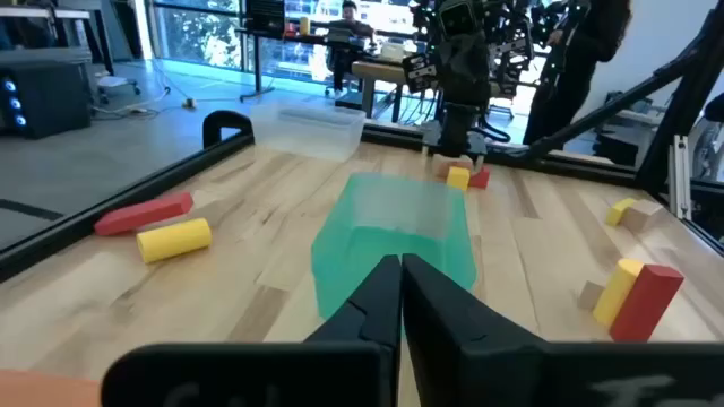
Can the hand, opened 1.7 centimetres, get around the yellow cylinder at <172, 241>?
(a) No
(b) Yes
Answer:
(a) No
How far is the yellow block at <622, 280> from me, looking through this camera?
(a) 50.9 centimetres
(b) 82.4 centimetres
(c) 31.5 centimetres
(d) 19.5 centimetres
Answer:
(c) 31.5 centimetres
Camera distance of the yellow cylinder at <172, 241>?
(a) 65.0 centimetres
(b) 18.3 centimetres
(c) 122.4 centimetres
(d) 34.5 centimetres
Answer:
(d) 34.5 centimetres
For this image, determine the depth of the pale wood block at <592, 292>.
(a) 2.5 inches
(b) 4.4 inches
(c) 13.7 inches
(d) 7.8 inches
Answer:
(c) 13.7 inches
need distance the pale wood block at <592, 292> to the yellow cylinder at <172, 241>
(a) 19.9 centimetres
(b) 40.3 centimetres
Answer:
(b) 40.3 centimetres
